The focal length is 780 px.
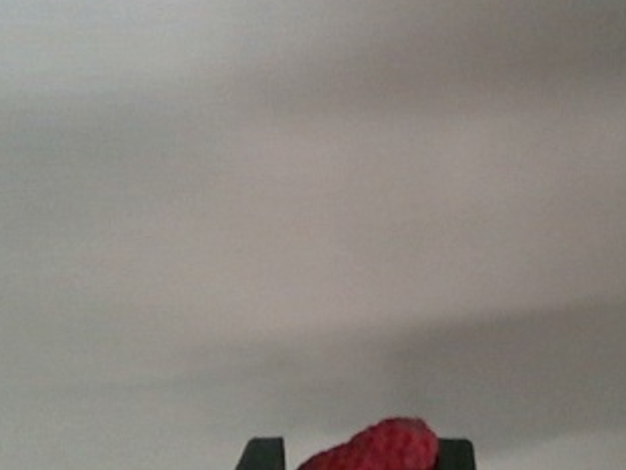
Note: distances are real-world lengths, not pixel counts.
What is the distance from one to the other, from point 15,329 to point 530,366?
0.422 feet

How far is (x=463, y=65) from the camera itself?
0.537ft

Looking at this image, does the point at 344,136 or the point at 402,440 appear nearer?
the point at 402,440

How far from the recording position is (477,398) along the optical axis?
0.639 ft

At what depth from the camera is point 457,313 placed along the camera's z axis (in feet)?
0.612

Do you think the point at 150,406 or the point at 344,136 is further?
the point at 150,406

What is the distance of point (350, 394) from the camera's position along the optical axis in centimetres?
19.9

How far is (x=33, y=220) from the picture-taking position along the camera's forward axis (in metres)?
0.194

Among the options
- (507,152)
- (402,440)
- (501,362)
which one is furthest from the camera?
(501,362)

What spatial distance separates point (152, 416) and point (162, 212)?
57 mm

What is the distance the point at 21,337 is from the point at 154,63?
0.081m

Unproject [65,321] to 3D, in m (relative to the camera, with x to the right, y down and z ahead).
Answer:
(-0.060, 0.021, 0.204)

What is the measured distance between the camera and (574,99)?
6.40 inches

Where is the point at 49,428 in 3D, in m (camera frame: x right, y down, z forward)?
(-0.068, 0.051, 0.217)

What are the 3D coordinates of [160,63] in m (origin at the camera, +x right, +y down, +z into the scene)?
(-0.033, -0.038, 0.174)

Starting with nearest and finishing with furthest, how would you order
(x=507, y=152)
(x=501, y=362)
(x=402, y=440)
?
(x=402, y=440) < (x=507, y=152) < (x=501, y=362)

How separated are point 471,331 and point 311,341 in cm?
3.9

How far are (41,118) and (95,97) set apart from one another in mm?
14

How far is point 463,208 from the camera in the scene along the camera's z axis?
176mm

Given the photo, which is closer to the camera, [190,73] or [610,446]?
[190,73]

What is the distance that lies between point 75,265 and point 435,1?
10.6 cm

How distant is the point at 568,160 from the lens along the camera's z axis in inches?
6.61

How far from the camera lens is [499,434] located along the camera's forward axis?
7.78 inches
